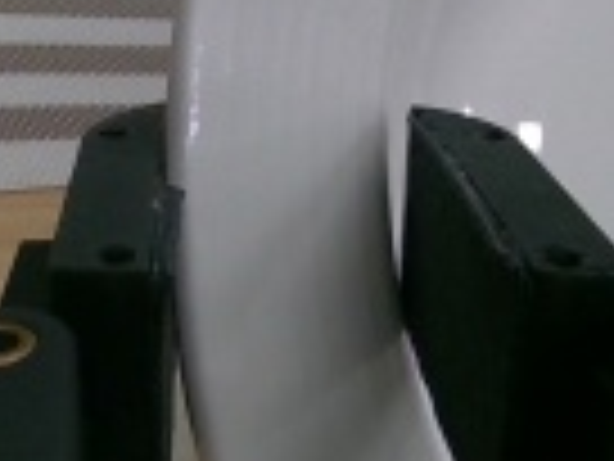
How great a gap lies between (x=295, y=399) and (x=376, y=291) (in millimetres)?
14

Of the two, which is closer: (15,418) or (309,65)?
(15,418)

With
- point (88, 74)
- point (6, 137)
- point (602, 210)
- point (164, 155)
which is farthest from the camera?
point (88, 74)

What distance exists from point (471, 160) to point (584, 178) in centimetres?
8.1

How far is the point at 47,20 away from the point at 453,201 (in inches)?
7.50

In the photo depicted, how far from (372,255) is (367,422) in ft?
0.05

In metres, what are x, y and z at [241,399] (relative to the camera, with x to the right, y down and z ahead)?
(-0.006, 0.015, 0.089)

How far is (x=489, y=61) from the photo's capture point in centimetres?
15.1

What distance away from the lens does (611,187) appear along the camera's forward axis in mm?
170

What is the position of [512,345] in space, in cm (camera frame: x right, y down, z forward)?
(1.5, 0.8, 7.7)

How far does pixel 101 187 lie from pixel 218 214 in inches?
0.44

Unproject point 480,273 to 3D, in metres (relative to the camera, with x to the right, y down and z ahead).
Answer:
(0.014, 0.003, 0.082)

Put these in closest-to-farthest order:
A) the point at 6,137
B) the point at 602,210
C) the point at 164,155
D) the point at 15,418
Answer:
the point at 15,418 < the point at 164,155 < the point at 602,210 < the point at 6,137

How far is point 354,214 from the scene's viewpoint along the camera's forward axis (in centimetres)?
9.8

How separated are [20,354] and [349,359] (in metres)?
0.04

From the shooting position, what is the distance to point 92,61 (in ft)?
0.82

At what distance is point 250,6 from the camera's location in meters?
0.09

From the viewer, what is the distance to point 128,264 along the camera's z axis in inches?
2.99

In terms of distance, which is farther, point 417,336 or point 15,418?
point 417,336

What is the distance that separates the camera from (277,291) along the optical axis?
0.304ft

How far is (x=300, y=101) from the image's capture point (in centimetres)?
9.6

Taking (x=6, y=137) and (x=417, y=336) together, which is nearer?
(x=417, y=336)

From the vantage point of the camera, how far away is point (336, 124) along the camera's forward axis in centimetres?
9.8
